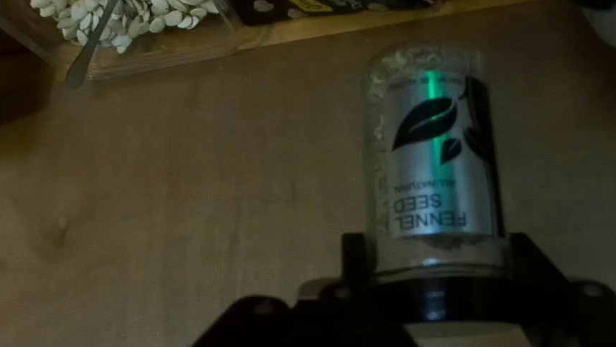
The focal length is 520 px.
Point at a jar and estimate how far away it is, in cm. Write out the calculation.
Pixel: (435, 221)
Edges: (364, 165), (494, 157)
Apparent size = √((494 − 364)² + (165 − 157)²) = 130 px
Real size ≈ 4.0 cm
Distance = focal length × real size / apparent size = 520 × 4.0 / 130 = 16.0 cm
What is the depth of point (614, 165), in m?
0.395
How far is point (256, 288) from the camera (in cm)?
41.9
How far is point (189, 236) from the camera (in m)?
0.446
